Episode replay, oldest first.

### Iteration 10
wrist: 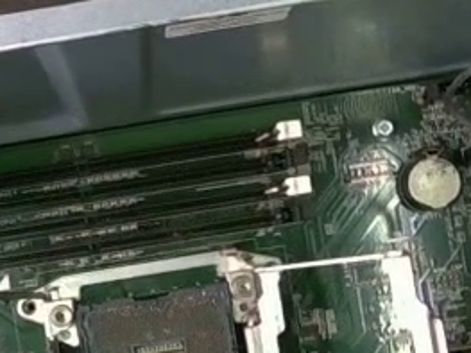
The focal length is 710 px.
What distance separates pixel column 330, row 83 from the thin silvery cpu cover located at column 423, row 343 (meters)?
0.100 m.

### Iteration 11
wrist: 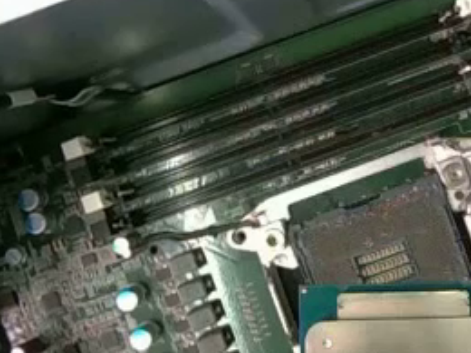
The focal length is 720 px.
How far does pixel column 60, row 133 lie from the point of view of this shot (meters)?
0.284 m.
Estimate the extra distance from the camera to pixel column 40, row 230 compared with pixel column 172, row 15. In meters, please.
0.083 m.

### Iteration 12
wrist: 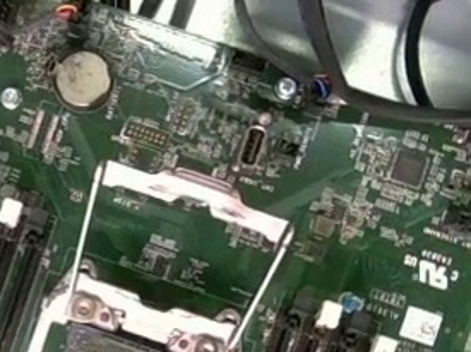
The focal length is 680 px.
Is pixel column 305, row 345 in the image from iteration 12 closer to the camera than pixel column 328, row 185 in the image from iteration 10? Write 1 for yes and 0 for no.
1
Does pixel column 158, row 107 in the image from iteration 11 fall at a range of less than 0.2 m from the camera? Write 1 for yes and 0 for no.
0

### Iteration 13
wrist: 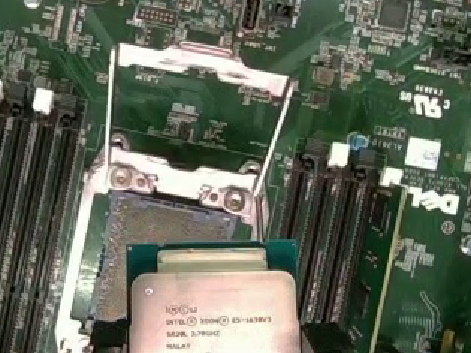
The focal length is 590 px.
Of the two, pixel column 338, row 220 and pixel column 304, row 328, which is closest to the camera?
Pixel column 304, row 328.
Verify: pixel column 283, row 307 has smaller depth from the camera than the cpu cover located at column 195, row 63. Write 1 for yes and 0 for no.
1
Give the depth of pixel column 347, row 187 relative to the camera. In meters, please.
0.242 m.
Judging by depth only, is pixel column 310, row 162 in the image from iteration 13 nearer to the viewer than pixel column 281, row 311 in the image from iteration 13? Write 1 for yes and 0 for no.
0
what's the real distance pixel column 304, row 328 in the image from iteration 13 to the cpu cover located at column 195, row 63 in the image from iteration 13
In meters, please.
0.124 m.

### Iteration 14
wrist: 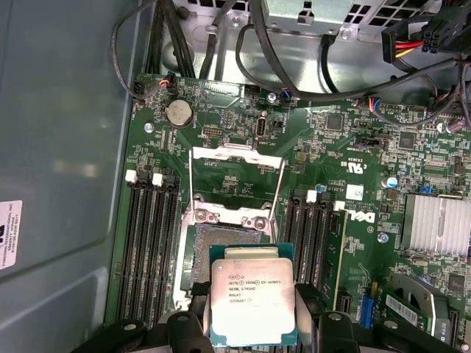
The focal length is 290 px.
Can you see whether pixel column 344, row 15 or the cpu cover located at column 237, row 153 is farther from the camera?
The cpu cover located at column 237, row 153.
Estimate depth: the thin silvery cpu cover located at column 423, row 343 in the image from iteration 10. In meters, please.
0.230 m.
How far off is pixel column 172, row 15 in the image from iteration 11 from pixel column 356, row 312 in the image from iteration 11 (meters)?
0.093 m.
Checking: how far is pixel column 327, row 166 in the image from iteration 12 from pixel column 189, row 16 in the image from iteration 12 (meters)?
0.080 m.
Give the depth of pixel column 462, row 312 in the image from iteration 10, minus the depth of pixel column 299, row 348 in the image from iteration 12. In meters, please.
0.042 m.
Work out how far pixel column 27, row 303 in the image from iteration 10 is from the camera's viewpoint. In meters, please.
0.263 m.
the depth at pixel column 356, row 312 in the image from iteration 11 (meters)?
0.153 m.
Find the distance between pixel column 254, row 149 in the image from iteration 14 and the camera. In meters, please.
0.229 m.
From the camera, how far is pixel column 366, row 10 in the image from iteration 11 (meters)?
0.256 m.
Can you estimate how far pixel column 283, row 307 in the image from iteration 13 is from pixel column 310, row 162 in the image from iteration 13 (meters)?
0.095 m.
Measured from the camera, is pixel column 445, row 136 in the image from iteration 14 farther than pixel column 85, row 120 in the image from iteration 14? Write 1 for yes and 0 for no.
1
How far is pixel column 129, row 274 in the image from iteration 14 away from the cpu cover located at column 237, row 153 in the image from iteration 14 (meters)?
0.129 m.
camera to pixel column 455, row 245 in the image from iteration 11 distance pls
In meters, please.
0.252 m.
